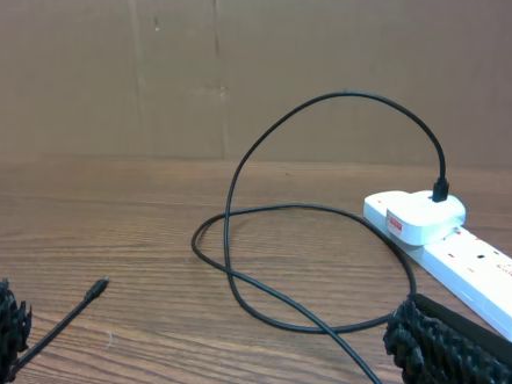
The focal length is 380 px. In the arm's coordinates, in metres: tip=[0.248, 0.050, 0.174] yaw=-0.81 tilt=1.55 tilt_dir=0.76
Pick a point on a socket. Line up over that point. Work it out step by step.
Socket: at (463, 265)
Where the gripper would land: below the image
Error right in the image ≈ 0.208 m
Error up in the image ≈ 0.197 m
Image right, in the arm's axes = (cos(yaw), sin(yaw)) = (cos(-0.81), sin(-0.81)) = (0.689, -0.724)
Image up, in the arm's axes = (-sin(yaw), cos(yaw)) = (0.724, 0.689)
Move = error right · image right + error up · image up = 0.208 · (0.689, -0.724) + 0.197 · (0.724, 0.689) = (0.286, -0.015) m
New position = tip + move = (0.248, 0.050) + (0.286, -0.015) = (0.534, 0.035) m
Length of the move = √(0.286² + (-0.015)²) = 0.286 m
Already lined up (within 0.02 m)? 0.286 ≥ 0.02, so no
